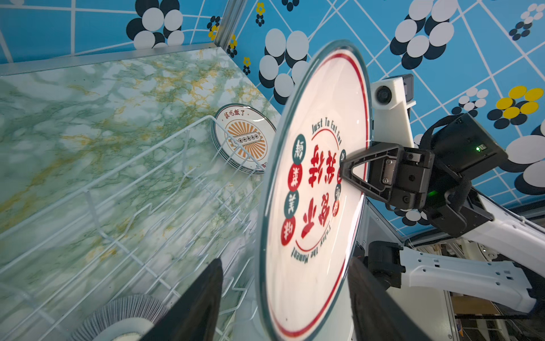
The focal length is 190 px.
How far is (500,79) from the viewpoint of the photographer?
457 millimetres

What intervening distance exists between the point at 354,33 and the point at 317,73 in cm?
55.0

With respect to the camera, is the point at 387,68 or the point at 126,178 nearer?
the point at 126,178

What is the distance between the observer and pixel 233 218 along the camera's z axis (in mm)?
401

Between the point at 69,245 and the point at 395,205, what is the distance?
421 mm

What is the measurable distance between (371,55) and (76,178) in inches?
27.15

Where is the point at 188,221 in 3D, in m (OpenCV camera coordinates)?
(-0.178, 0.110, 0.353)

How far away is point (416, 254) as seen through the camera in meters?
0.418

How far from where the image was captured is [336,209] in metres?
0.191

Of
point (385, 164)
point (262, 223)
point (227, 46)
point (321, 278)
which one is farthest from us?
point (227, 46)

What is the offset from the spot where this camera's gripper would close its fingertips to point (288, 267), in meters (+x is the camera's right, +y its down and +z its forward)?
(0.003, 0.011, 0.021)

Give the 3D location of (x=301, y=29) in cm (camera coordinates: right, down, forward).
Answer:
(4.9, -37.3, 59.4)

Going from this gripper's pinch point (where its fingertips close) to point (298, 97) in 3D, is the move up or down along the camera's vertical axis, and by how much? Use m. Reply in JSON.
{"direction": "up", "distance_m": 0.077}

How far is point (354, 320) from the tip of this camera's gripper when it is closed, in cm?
3.7

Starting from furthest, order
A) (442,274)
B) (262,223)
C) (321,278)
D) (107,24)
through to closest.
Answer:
(107,24) → (442,274) → (321,278) → (262,223)

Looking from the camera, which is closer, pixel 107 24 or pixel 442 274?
pixel 442 274

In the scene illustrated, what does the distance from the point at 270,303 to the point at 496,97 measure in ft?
2.253

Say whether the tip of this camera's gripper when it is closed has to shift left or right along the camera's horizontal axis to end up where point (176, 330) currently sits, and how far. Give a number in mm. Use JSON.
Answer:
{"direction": "left", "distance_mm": 31}

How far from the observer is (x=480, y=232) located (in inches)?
10.95

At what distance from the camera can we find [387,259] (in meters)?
0.425

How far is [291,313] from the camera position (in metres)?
0.120

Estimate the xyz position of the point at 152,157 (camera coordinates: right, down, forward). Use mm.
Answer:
(-256, 0, 368)

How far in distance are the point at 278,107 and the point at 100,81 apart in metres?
0.504

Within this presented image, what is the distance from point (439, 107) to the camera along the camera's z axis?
53.4 cm

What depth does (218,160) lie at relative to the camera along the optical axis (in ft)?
1.481

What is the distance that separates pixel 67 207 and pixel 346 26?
68.9cm

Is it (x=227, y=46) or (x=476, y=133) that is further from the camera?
(x=227, y=46)
